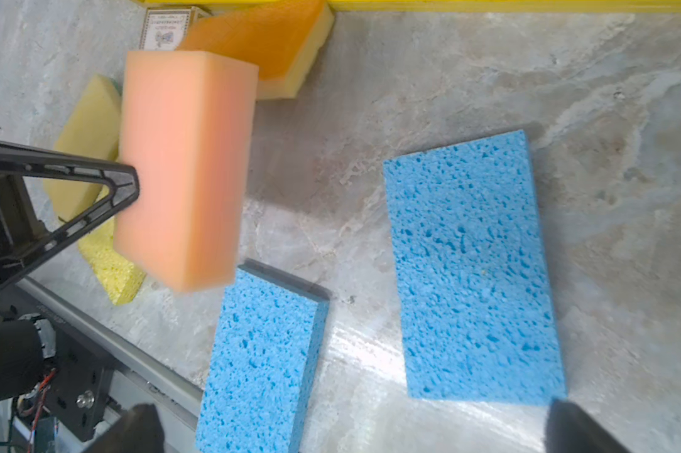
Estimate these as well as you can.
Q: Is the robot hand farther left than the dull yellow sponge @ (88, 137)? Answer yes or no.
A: no
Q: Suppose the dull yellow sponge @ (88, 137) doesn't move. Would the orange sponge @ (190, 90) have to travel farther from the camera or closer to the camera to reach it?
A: farther
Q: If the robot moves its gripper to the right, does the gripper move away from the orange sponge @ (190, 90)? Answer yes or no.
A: yes
